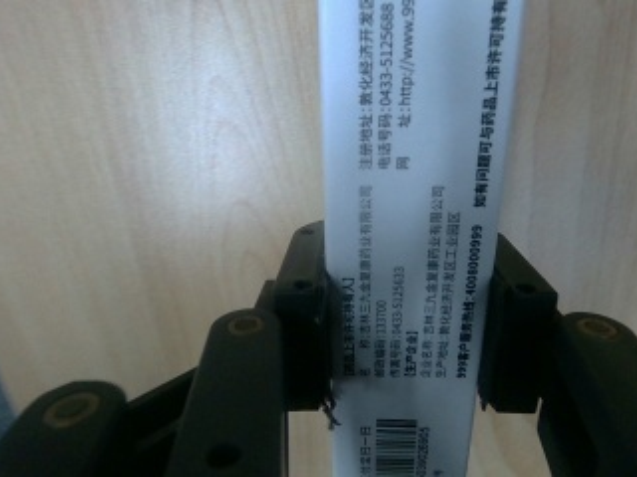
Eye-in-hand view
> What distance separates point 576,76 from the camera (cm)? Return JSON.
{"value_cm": 14.2}
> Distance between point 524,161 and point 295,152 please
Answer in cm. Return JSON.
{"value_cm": 8.5}
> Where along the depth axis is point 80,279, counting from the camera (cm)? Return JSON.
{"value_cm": 18.8}
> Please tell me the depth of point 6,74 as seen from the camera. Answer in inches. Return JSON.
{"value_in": 6.2}
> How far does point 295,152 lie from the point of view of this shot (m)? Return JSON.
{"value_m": 0.160}
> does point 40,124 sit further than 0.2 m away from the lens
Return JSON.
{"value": false}
